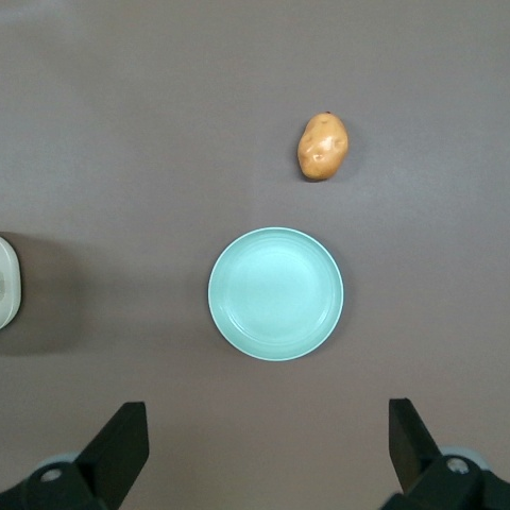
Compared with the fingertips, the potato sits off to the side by 4.0 centimetres to the right.
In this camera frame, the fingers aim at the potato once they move up.
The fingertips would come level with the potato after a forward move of 42.1 centimetres.
